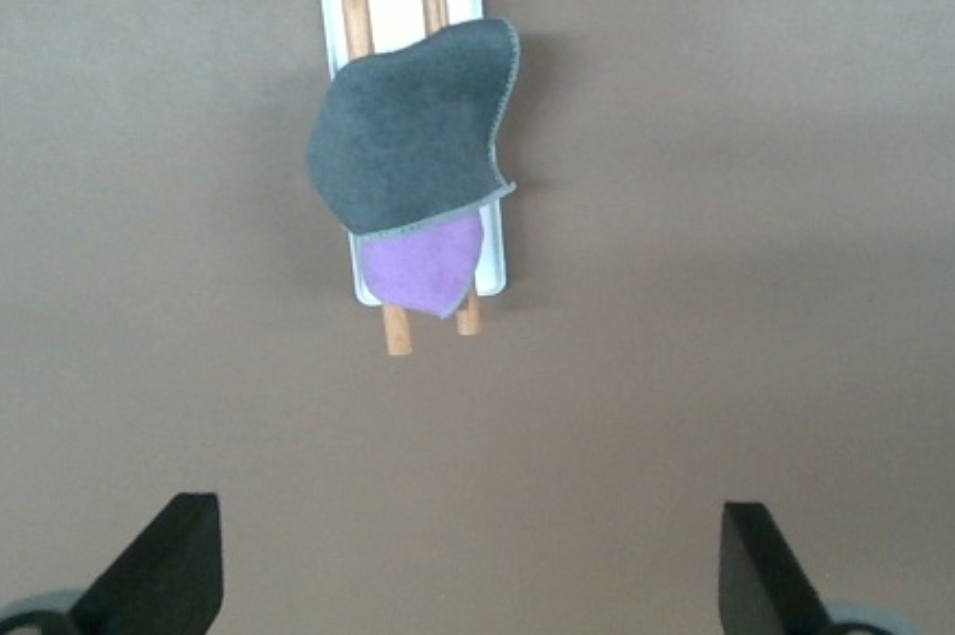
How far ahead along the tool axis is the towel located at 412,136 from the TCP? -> Close to 12.1 inches.
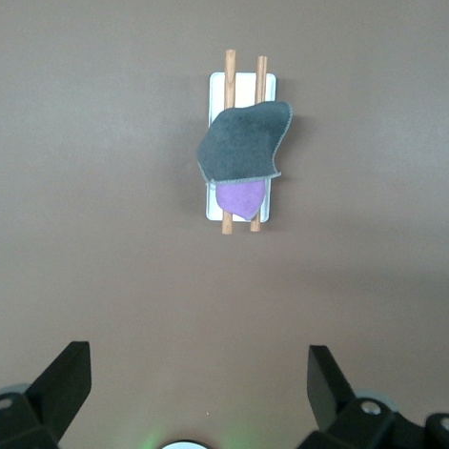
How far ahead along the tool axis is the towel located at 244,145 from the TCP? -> Close to 13.3 inches.
